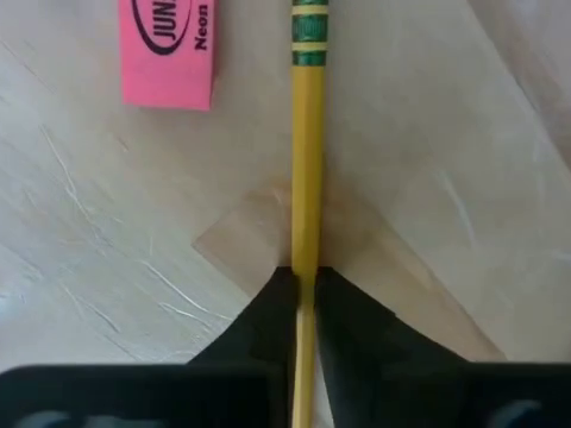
Estimate depth: the pink eraser seen at [171, 54].
Answer:
6.0 cm
Compute the depth of point [479, 95] in camera coordinates.
Answer:
7.0 cm
What is the distance between the camera and the yellow wooden pencil seen at [307, 142]?
Answer:
7.1 cm
